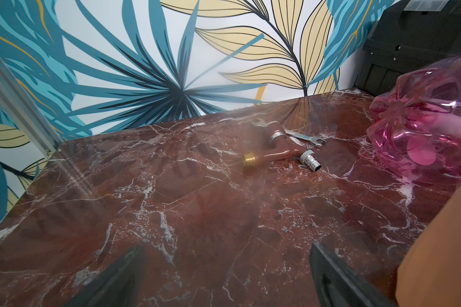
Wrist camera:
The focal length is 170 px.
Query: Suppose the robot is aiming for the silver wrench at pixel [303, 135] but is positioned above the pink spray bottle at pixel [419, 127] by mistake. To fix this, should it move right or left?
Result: Left.
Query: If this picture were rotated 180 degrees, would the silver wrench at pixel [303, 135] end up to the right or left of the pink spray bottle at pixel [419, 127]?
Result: Right.
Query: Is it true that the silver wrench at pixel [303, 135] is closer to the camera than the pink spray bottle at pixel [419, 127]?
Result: No.
